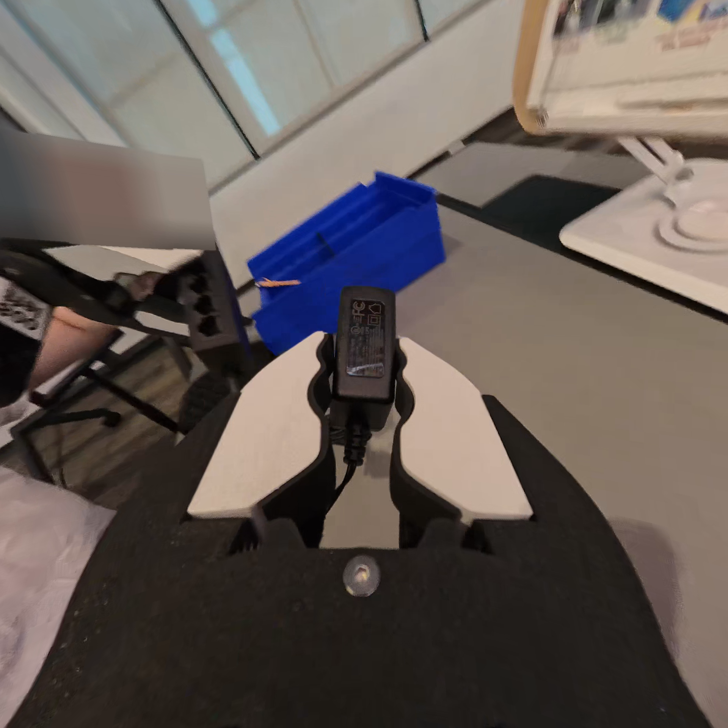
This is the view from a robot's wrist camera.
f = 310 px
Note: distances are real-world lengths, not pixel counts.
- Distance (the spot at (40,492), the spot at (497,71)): 12 feet.
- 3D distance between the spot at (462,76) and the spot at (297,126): 5 feet.
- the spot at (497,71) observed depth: 8 feet.
